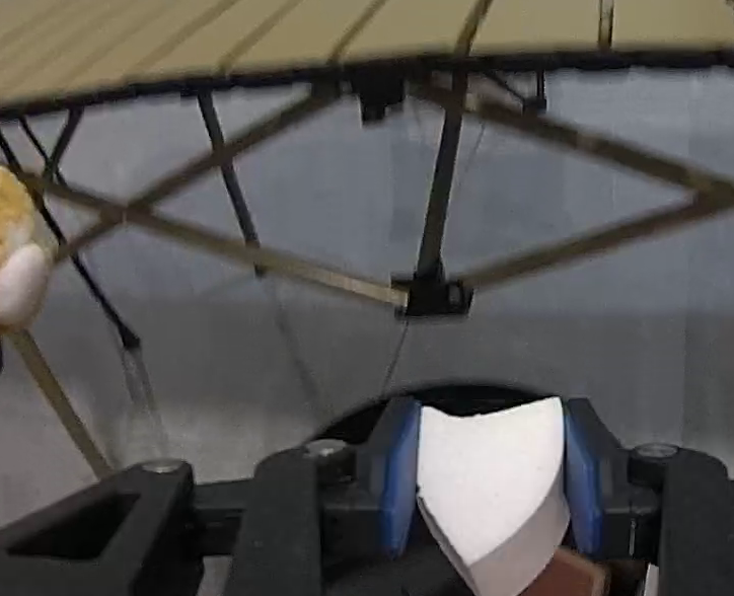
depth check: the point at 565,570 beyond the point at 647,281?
No.
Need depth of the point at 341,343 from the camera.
Depth: 94.8 centimeters.
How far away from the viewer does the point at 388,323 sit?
Roughly 95.3 centimeters.
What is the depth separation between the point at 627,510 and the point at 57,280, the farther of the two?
Estimated 114.7 centimeters.
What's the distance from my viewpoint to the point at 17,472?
Approximately 88.6 centimeters.
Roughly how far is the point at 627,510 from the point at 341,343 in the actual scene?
Estimated: 86.0 centimeters.
